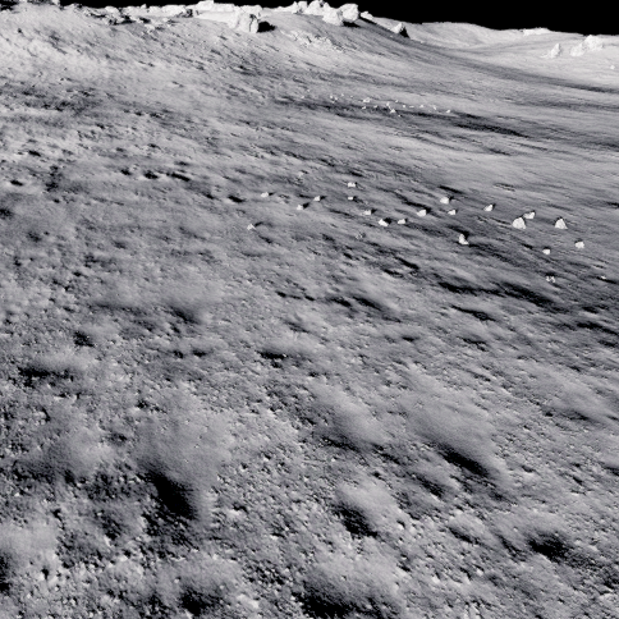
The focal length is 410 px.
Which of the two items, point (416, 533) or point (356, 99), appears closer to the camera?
point (416, 533)

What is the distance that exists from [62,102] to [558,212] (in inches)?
1103

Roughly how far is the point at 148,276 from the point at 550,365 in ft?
28.7

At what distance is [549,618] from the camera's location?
4412mm

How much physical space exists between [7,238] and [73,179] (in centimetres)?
501

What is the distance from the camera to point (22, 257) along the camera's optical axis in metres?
9.90

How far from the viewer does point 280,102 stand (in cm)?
3152

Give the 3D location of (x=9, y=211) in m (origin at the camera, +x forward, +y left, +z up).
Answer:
(12.12, 9.19, 2.98)

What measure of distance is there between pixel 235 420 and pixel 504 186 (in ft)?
53.5

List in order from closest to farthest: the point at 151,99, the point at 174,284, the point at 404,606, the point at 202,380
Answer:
the point at 404,606, the point at 202,380, the point at 174,284, the point at 151,99

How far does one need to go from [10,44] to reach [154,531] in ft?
165

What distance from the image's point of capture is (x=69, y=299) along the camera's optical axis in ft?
28.1

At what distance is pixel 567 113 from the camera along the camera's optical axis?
3654 cm

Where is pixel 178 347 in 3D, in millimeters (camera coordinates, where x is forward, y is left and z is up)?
(7579, 2487, -719)

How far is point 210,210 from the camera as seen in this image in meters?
13.3

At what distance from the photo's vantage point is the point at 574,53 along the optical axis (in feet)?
264

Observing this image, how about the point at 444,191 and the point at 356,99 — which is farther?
the point at 356,99

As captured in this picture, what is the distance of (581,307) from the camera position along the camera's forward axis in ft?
32.5

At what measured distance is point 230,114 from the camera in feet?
86.0

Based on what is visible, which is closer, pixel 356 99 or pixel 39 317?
pixel 39 317

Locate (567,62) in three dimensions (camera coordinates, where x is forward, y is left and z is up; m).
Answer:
(79.20, -47.03, 45.28)

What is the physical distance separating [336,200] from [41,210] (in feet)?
31.7

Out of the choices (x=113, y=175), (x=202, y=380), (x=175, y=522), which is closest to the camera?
(x=175, y=522)
